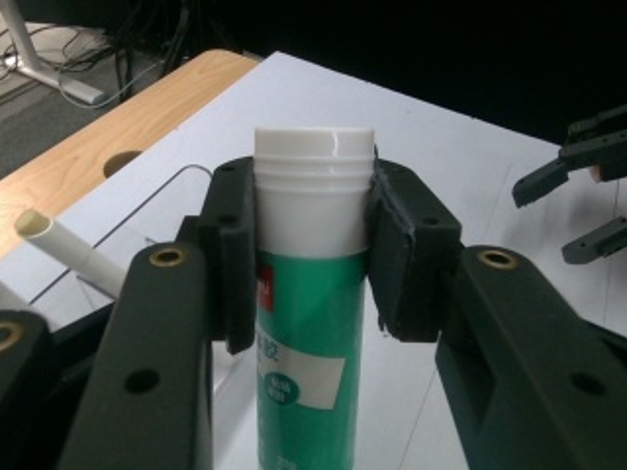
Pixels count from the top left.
Question: Compare the depth of pixel (138, 292) and the green glue stick located at (310, 333). Which is farther?
Options: pixel (138, 292) | the green glue stick located at (310, 333)
Answer: the green glue stick located at (310, 333)

Question: Distance of pixel (516, 200) from the lens?
Options: 51.8cm | 33.6cm
Answer: 33.6cm

Question: What is the distance between the camera and pixel (422, 382)?
Options: 26.9cm | 51.4cm
Answer: 26.9cm

Question: So which is further, pixel (93, 96) or pixel (277, 210)?
Options: pixel (277, 210) | pixel (93, 96)
Answer: pixel (93, 96)

Question: Of pixel (228, 290) and pixel (383, 402), which one is farther from the camera?
Options: pixel (228, 290) | pixel (383, 402)
Answer: pixel (383, 402)

Question: What is the Euclidean distance between the green glue stick located at (310, 333) and pixel (228, 290)?
Options: 3.1cm | 1.6cm
Answer: 3.1cm

